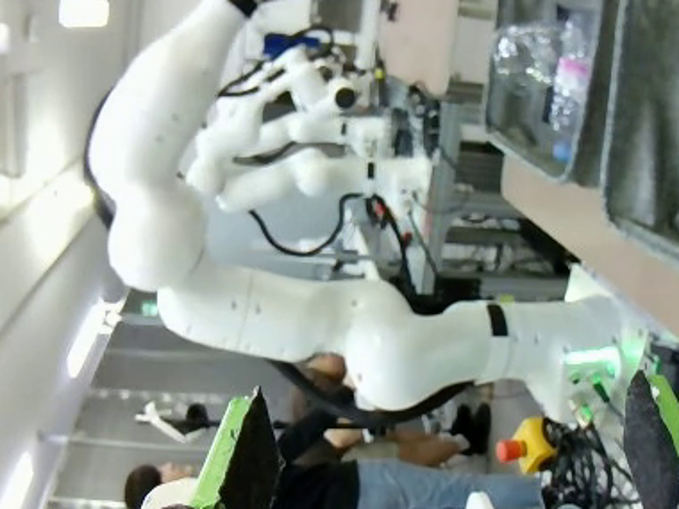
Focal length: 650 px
Question: I'd like the distance from the camera to pixel x=406, y=81. Use m.
Answer: 2.23

Question: What is the true 3D distance from pixel x=440, y=277 to pixel x=406, y=81? Use m.
Answer: 0.70

Question: How far does pixel x=585, y=238 sit from pixel x=54, y=372? Use m.
Answer: 3.63

Question: Which one is closer up, pixel x=585, y=238 or pixel x=50, y=336?
Answer: pixel x=585, y=238

Question: Which has the larger depth value, pixel x=440, y=277 or pixel x=54, y=372?
Answer: pixel x=54, y=372

